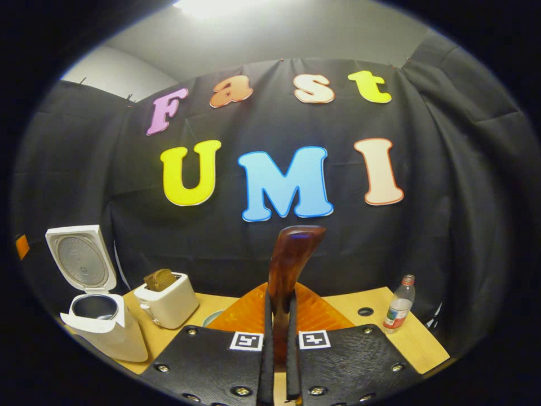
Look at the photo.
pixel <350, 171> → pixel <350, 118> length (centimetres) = 27.9
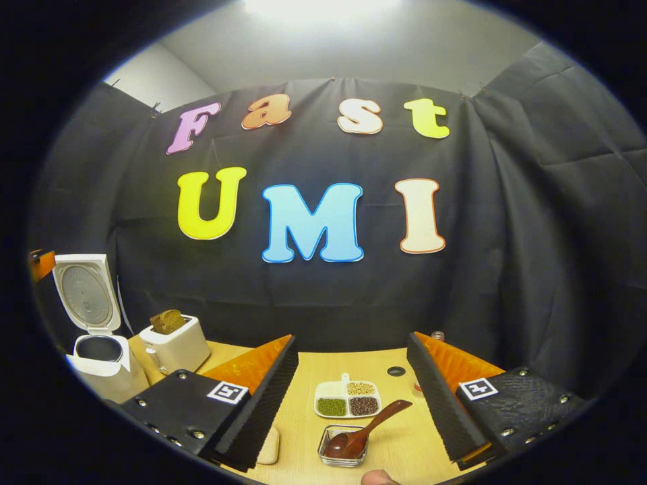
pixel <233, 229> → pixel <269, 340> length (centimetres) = 47.5
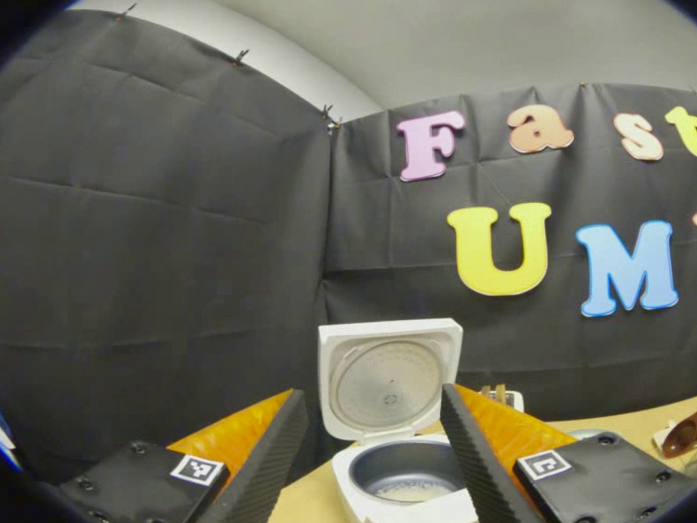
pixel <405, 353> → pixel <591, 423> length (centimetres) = 74.1
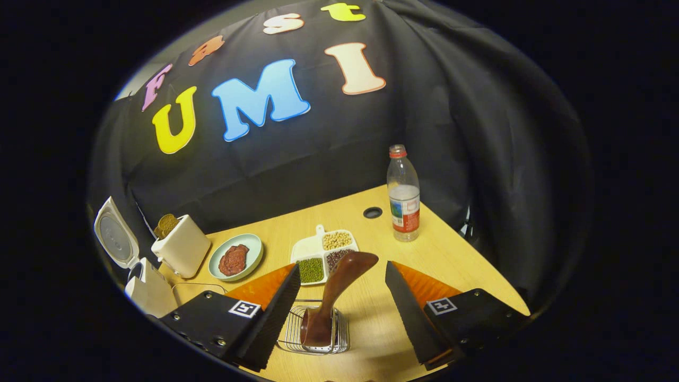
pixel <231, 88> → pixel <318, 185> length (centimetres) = 56.2
